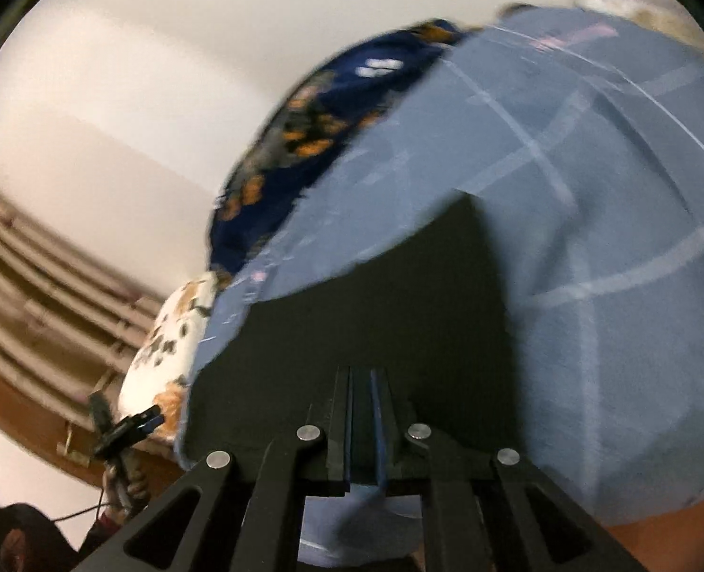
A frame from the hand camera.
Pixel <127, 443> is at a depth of 13.0 inches.
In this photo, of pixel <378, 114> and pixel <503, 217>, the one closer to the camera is pixel <503, 217>.
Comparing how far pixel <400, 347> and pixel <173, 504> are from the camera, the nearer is pixel <173, 504>.
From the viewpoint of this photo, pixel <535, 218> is 5.2 inches away.
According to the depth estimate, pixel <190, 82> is 19.3 inches from the camera.
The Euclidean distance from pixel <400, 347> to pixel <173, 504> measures 5.4 inches.
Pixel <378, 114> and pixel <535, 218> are 15.0 inches apart.
